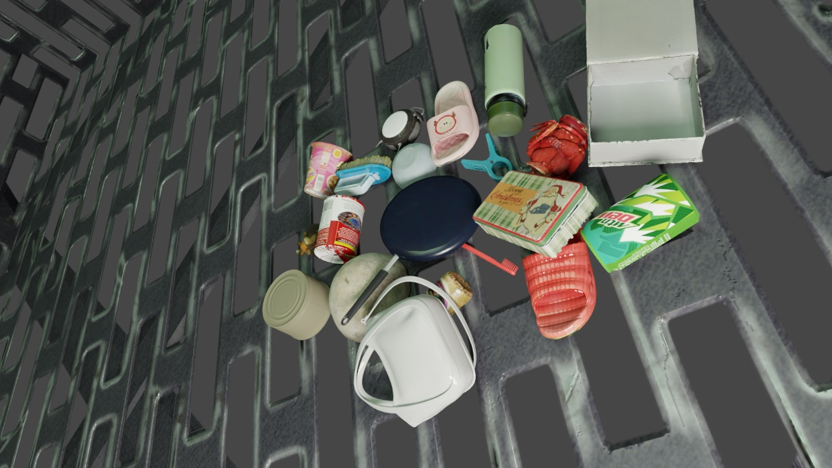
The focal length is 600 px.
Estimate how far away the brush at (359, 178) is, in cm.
127.2
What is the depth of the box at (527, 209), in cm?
94.7
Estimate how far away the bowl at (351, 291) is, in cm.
111.8
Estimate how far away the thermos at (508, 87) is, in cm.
114.2
